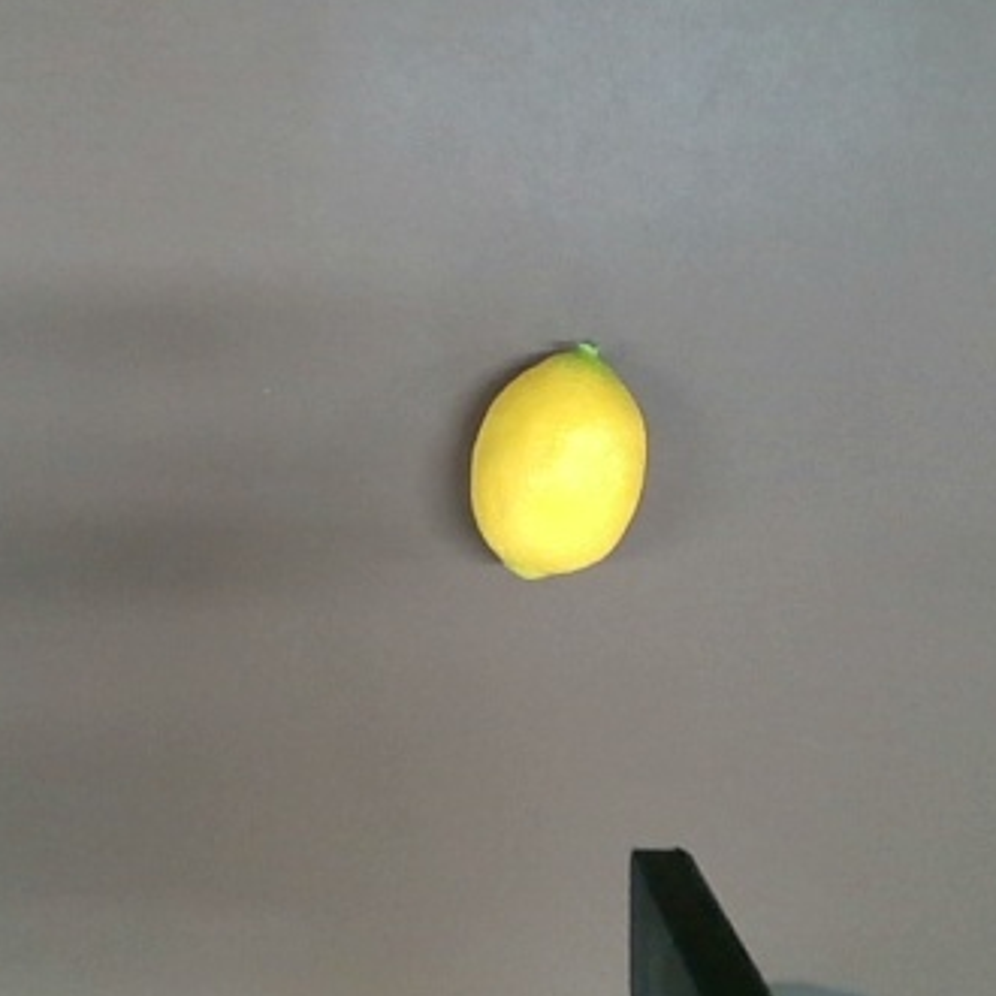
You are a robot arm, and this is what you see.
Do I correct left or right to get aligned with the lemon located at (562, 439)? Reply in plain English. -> Right for the lemon located at (562, 439).
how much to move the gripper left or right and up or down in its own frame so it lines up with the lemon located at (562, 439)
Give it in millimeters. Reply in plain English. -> You'd move 85 mm to the right and 31 mm up.
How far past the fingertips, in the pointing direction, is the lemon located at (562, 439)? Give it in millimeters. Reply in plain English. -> That'd be 270 mm.
